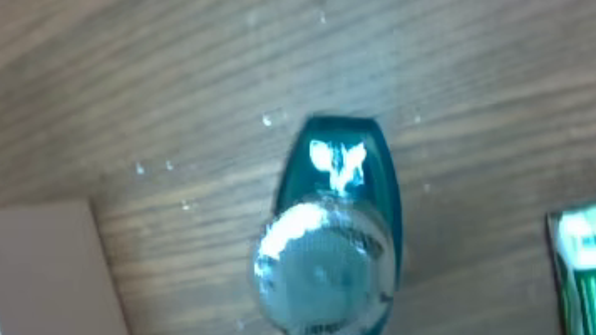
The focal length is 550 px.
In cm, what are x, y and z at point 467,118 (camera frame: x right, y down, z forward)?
(8.6, -2.5, 27.8)

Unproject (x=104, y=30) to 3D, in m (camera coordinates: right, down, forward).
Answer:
(-0.109, -0.076, 0.304)

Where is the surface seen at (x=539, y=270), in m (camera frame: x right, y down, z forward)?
(0.121, 0.052, 0.273)

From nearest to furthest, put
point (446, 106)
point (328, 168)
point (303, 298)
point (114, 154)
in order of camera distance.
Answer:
point (303, 298) → point (328, 168) → point (446, 106) → point (114, 154)

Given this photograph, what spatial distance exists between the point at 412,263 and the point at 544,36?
0.13 m

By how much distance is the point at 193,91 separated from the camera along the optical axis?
0.975 feet

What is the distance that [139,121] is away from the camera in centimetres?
30.1

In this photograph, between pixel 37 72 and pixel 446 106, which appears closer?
pixel 446 106

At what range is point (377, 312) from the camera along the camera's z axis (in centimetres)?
11.3

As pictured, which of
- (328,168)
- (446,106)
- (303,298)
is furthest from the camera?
(446,106)

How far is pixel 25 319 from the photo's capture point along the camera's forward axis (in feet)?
0.72

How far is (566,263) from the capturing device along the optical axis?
251 mm

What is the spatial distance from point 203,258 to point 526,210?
0.17 meters

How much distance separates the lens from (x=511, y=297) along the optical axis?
0.28m

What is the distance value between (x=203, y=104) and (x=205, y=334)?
126 millimetres

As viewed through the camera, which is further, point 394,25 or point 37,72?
point 37,72

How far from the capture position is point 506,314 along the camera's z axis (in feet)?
0.90

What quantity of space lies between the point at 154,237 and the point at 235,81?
0.10 meters

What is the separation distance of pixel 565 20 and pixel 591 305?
137 mm

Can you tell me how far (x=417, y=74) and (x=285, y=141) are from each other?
3.00 inches

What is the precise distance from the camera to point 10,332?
8.18 inches

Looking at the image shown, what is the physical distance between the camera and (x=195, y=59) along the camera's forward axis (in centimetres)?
29.7

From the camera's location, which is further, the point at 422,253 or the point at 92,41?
the point at 92,41
